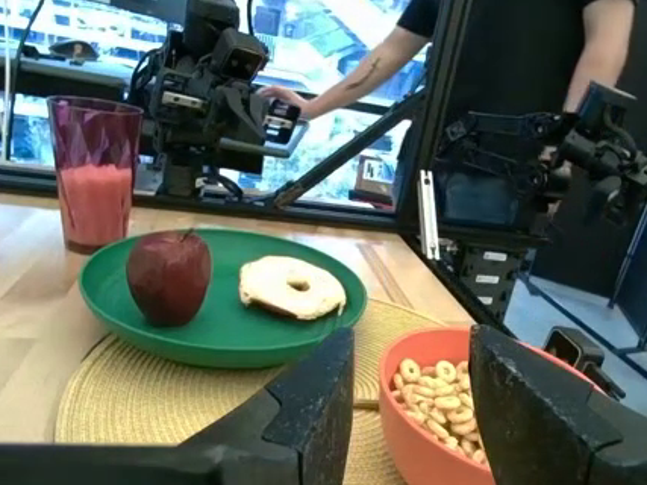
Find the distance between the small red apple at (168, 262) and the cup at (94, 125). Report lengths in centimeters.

~21.4 cm

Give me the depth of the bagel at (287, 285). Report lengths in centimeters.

~47.4 cm

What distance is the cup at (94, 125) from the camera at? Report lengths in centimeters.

~48.6 cm

